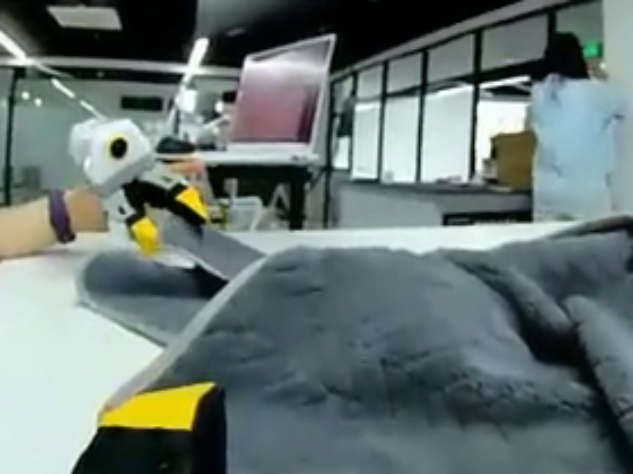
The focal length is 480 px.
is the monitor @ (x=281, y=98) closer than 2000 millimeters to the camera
yes

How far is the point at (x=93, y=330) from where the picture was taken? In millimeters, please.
about 313 millimeters

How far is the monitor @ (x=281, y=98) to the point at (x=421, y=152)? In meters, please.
about 4.536 meters

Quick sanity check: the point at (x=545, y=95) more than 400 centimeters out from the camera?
no

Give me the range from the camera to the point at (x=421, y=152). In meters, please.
about 5.299 meters

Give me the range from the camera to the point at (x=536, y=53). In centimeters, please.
about 367.2 centimeters

